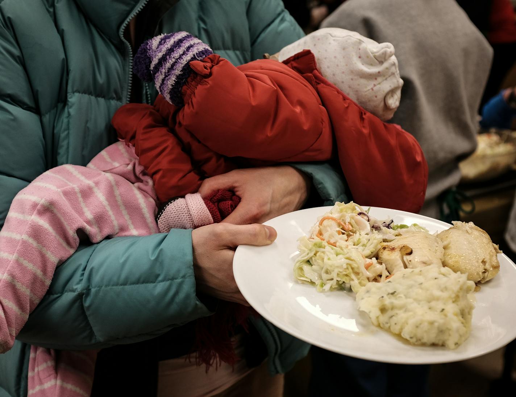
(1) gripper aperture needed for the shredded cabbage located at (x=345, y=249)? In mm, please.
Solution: Probably around 81 millimeters.
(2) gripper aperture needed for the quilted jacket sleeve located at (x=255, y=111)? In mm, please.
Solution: Probably around 109 millimeters.
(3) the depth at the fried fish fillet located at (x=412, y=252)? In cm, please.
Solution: Maybe 52.9 centimeters.
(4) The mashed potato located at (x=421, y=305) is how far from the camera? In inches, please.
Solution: The depth is 18.7 inches.
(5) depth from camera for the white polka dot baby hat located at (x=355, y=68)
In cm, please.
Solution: 65.5 centimeters or so.
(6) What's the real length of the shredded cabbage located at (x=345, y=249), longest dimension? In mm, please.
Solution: Around 133 millimeters long.
